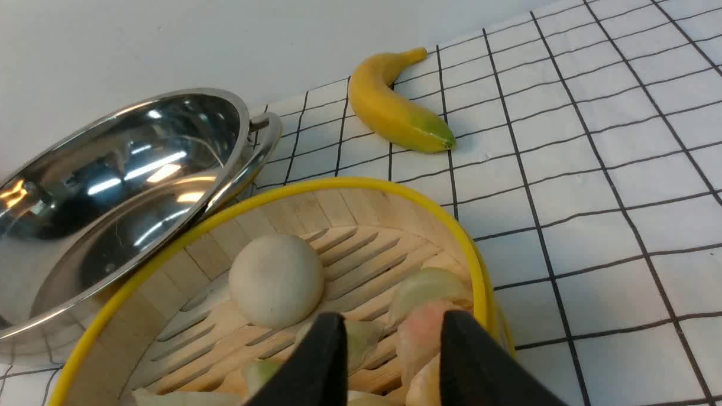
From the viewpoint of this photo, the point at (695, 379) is 8.9 inches away.
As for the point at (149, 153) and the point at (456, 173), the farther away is the point at (149, 153).
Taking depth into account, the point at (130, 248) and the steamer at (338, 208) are 8.6 inches apart.
